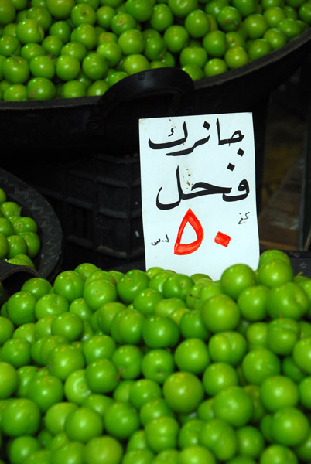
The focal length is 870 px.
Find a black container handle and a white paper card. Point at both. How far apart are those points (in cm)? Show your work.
Black container handle: at (148, 87), depth ≈ 96.9 cm
White paper card: at (199, 192), depth ≈ 82.6 cm
Difference in the image plane ≈ 13.3 cm
Depth difference = 96.9 − 82.6 = 14.3 cm
Total distance = √(difference in the image plane² + depth difference²) = √(13.3² + 14.3²) = 19.5 cm
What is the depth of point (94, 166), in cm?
111.2
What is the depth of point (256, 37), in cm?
117.9
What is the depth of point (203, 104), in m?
1.067
